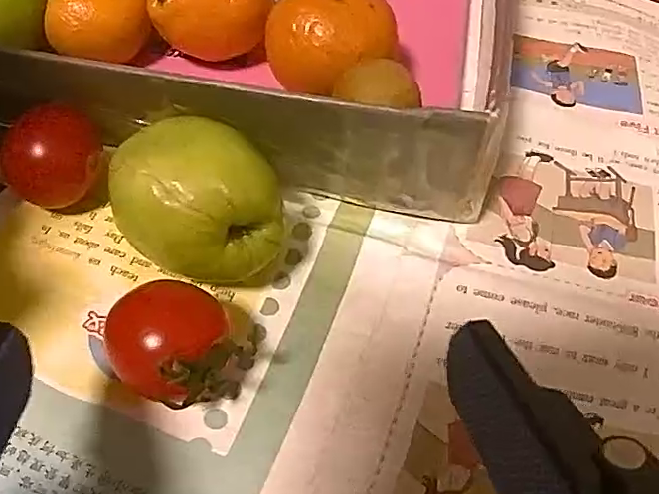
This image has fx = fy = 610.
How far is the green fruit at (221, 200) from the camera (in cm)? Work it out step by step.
Physical span ≈ 4.3 cm
Opposite edges: (109, 200), (283, 200)
Span in the image = 283 - 109 = 174 px
Depth = focal length × physical span / span in the image = 610 × 4.3 / 174 = 15.1 cm
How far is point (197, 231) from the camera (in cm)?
14.1
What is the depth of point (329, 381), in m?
0.140
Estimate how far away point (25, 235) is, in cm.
17.9
